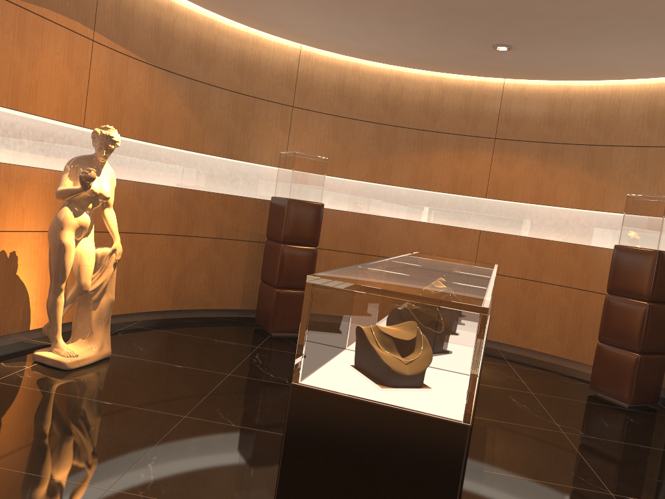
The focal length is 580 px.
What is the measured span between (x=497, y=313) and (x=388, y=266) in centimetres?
486

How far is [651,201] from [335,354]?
4645 mm

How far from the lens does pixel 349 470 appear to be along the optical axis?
1.91 m

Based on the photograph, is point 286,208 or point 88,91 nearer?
point 88,91

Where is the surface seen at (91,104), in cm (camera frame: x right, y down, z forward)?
(-212, -128, 506)

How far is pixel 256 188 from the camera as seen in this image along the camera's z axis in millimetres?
6825

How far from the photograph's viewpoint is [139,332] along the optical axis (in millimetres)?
5621

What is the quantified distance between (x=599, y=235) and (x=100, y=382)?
5.40 m

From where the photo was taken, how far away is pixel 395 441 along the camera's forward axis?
1.86 metres

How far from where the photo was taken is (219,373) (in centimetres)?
470

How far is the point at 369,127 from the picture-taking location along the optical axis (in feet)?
23.8

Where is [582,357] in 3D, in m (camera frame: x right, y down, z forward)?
(2.88, 1.23, 6.62)

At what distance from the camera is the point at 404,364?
1.86 metres

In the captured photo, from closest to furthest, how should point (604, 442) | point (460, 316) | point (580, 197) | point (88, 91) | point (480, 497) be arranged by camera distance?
point (460, 316)
point (480, 497)
point (604, 442)
point (88, 91)
point (580, 197)

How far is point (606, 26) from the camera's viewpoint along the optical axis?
4903 mm

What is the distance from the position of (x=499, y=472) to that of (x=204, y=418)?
6.20 feet

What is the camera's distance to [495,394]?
206 inches

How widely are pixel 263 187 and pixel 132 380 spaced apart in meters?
3.20

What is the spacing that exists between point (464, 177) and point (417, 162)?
0.61 m

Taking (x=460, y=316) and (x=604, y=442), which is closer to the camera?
(x=460, y=316)

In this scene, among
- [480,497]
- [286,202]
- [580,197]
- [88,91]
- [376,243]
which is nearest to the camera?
[480,497]

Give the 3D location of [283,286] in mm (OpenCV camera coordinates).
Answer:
(-531, 404, 6234)

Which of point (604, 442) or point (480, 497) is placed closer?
point (480, 497)
